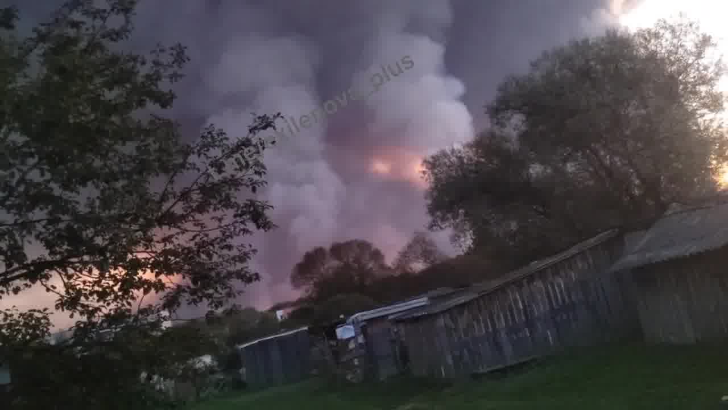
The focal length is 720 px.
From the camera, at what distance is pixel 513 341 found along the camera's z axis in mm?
25531

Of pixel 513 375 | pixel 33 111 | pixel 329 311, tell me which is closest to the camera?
pixel 33 111

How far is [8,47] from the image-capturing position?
30.6 feet

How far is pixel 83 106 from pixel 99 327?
9.61 ft

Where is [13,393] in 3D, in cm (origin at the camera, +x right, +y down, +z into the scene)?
(-438, 236, 899)

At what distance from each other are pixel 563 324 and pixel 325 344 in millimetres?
21403

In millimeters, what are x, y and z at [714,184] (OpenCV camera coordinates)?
(18027, -1040, 37000)

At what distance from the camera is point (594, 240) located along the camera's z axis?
24.8m

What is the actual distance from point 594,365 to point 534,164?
82.5ft

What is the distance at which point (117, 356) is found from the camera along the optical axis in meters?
8.88

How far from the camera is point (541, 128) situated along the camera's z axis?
40.2 meters

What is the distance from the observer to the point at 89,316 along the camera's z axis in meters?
9.70

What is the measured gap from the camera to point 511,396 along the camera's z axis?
19625 millimetres

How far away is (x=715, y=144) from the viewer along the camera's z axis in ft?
117

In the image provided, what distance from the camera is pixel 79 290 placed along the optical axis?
979 centimetres

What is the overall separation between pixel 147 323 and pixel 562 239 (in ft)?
123

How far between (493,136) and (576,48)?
995 centimetres

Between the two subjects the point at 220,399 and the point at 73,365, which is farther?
the point at 220,399

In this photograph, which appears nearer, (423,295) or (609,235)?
(609,235)

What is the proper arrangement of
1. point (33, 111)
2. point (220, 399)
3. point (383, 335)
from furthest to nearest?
point (220, 399) > point (383, 335) > point (33, 111)

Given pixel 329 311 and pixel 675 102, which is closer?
pixel 675 102

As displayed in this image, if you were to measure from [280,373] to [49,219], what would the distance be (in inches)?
1611

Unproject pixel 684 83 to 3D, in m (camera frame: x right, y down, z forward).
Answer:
(16.31, -6.15, 36.56)
